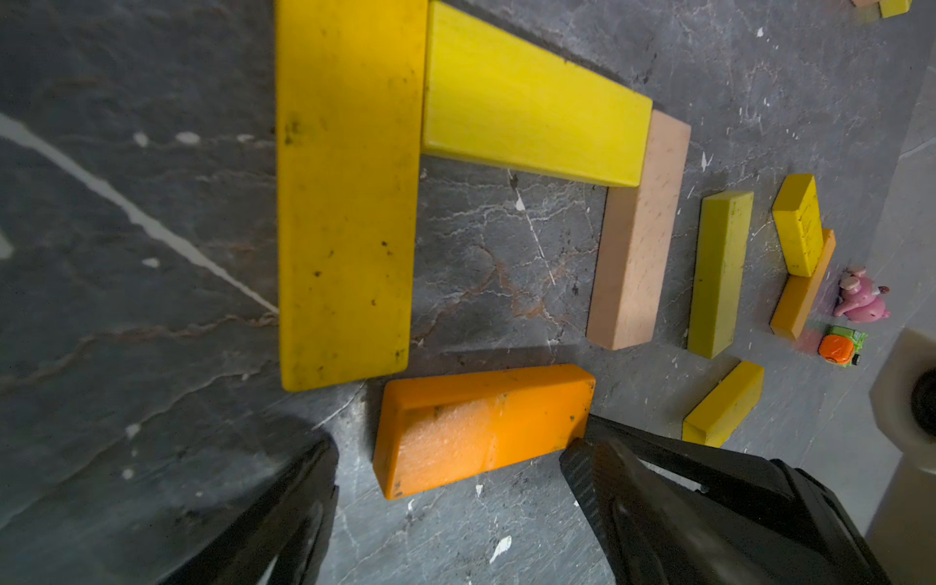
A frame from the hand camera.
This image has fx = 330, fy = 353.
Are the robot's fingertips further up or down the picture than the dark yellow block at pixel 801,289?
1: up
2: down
2
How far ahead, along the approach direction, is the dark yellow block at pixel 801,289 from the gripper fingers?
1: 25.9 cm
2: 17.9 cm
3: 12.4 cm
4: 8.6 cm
2
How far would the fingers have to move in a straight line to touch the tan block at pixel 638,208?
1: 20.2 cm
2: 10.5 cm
2
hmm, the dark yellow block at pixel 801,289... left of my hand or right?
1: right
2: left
1
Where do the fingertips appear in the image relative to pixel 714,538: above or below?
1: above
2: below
1
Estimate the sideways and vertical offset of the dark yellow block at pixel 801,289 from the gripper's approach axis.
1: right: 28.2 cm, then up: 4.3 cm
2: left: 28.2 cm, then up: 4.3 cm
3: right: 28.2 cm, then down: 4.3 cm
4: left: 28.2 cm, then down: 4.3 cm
3
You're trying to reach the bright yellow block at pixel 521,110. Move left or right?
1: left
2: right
2
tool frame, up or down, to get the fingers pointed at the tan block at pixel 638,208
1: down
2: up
2
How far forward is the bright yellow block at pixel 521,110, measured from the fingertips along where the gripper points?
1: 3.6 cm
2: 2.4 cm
1
